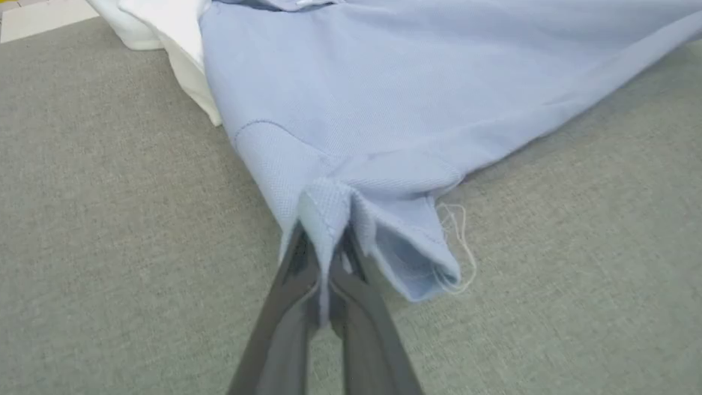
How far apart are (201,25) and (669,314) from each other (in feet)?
0.946

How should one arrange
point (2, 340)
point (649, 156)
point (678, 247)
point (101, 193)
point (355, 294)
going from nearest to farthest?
point (355, 294)
point (2, 340)
point (101, 193)
point (678, 247)
point (649, 156)

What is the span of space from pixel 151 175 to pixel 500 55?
238mm

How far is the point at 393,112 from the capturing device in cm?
22.2

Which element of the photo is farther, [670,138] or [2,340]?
[670,138]

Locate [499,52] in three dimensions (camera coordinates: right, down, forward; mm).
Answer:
(102, -100, 263)

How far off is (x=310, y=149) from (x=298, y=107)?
3.8 cm

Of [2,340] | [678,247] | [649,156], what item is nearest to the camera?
[2,340]

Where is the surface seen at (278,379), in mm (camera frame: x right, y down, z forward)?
(-12, 31, 60)

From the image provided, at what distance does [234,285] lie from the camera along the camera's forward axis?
0.536 feet

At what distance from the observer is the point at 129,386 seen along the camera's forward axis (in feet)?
0.459

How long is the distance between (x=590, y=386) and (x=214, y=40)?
0.254 m

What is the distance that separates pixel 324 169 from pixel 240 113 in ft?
0.166

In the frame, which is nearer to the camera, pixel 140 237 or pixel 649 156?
pixel 140 237

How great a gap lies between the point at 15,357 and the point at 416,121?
0.760 feet

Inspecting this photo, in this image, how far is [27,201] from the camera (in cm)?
17.3

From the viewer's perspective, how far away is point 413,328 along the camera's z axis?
6.46 inches

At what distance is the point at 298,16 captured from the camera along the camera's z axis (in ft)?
0.838

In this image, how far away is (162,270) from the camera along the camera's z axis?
163mm

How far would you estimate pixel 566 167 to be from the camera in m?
0.218

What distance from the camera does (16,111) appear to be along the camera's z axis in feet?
0.669

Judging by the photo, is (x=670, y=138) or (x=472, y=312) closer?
(x=472, y=312)

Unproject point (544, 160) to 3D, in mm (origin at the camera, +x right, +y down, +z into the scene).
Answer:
(109, -21, 218)
